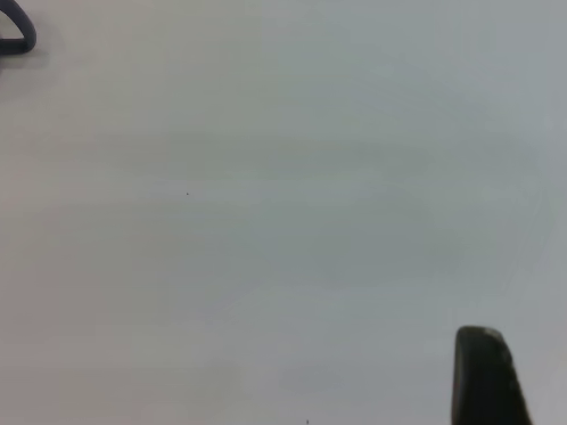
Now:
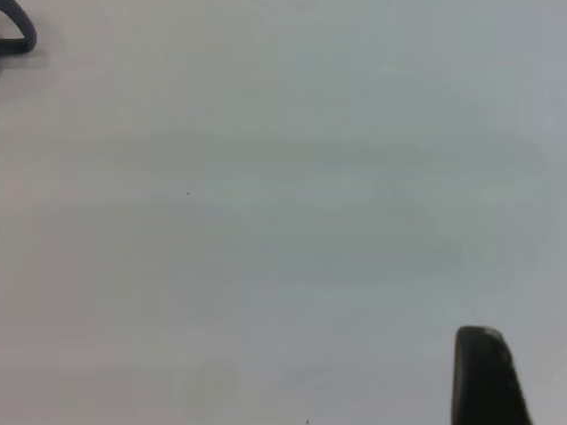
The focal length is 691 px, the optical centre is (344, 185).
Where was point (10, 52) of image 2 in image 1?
[10, 52]
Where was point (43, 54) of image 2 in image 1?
[43, 53]
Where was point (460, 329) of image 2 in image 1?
[460, 330]
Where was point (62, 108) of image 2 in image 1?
[61, 108]
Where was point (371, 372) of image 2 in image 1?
[371, 372]
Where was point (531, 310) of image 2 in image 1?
[530, 310]
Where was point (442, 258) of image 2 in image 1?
[441, 258]
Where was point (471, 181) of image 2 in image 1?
[471, 181]
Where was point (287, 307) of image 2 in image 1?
[286, 307]
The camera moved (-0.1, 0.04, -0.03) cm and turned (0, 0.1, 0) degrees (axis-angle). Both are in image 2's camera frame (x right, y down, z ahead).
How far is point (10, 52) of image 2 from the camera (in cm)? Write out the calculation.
Match in image 1: (10, 52)
Lens distortion: small
With the camera's turn undone = (10, 52) rotated by (0, -0.1, 0) degrees = (9, 52)
Disparity in x = 9 - 10 = -1 px, too small to triangulate
Depth by eye ~ 57.2 cm
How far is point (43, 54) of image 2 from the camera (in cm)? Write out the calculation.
Match in image 1: (43, 53)
Lens distortion: small
With the camera's turn undone = (43, 53) rotated by (0, -0.1, 0) degrees = (42, 53)
Disparity in x = 42 - 43 = -1 px, too small to triangulate
Depth by eye ~ 57.8 cm
